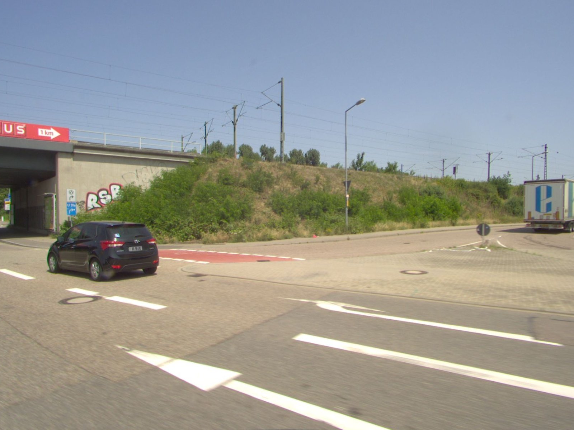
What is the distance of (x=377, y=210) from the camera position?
101 ft

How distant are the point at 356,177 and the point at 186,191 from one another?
73.0ft

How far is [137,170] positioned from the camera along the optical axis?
28.8 meters

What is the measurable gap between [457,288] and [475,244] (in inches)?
519

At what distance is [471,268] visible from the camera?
11382 mm

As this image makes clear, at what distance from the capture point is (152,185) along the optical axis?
25202 millimetres

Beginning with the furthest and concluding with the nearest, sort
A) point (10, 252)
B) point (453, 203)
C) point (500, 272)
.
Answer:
point (453, 203) → point (10, 252) → point (500, 272)

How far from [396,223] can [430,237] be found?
13.8 feet

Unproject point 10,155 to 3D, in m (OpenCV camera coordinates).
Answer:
(-19.87, -4.10, 25.24)

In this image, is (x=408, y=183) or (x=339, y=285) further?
(x=408, y=183)

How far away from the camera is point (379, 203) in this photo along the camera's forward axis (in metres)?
36.5

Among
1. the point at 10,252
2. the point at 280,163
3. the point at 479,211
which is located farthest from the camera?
the point at 479,211

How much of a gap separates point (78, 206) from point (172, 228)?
379 inches

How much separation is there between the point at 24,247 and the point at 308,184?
21329mm

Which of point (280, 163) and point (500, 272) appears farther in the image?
point (280, 163)

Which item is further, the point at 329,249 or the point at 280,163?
the point at 280,163

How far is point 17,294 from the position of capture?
25.9 ft

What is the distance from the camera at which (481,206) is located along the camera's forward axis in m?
47.7

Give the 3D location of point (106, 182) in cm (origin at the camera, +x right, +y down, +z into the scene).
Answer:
(-1416, -245, 2754)

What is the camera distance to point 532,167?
151ft

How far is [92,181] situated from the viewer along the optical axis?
27.0 meters

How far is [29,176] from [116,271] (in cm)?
2911

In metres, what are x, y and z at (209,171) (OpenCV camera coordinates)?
(-6.11, -3.26, 27.71)
